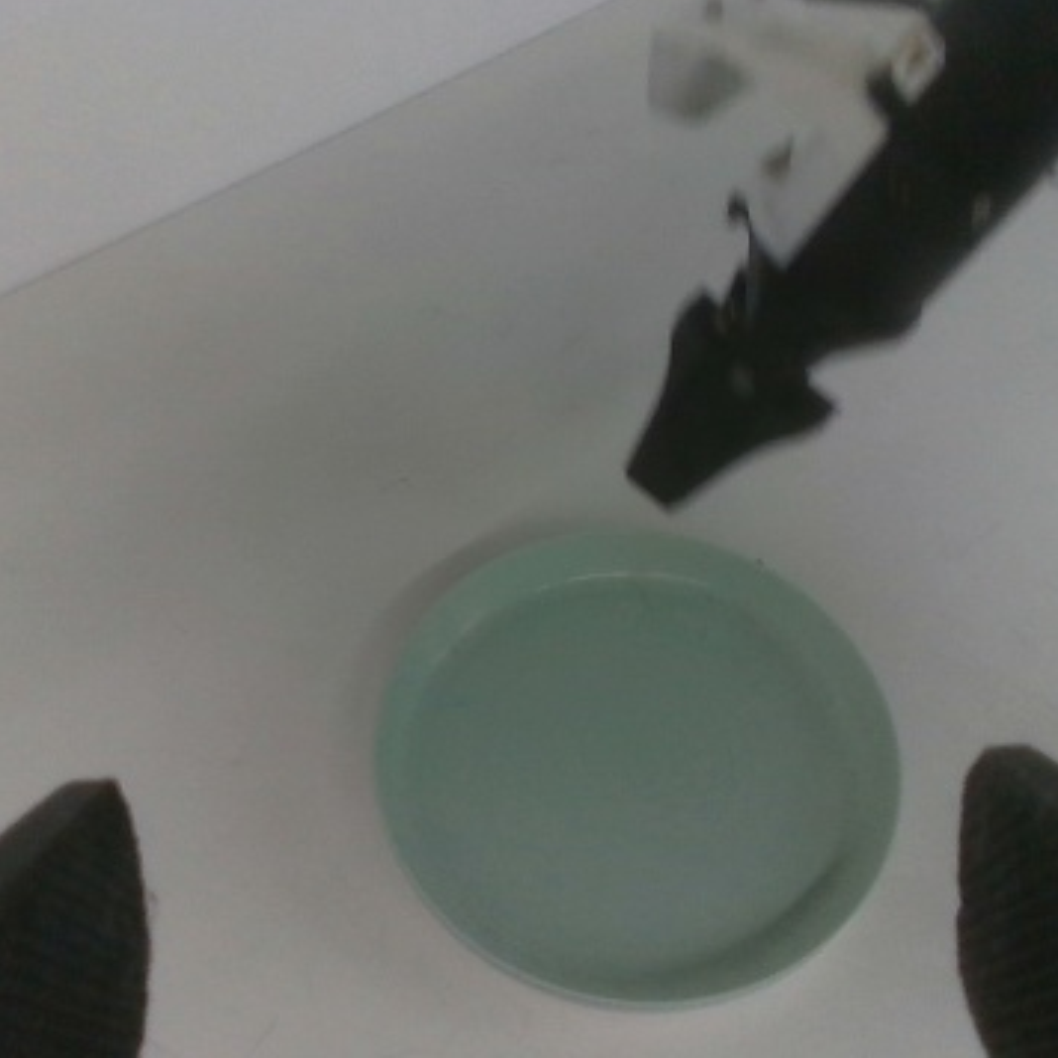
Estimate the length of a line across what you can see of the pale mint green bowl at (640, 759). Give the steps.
Actual size ≈ 19.3 cm
Edge pixels: (378, 769), (896, 769)
Size in the image = 896 - 378 = 518 px
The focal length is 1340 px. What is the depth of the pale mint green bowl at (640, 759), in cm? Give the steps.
Distance from the camera = focal length × actual size / size in the image = 1340 × 19.3 / 518 = 49.9 cm
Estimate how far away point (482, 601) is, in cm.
55.9
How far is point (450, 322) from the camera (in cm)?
68.2
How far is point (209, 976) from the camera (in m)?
0.461
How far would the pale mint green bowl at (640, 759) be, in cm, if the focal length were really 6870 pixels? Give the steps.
Distance from the camera = focal length × actual size / size in the image = 6870 × 19.3 / 518 = 256.0 cm
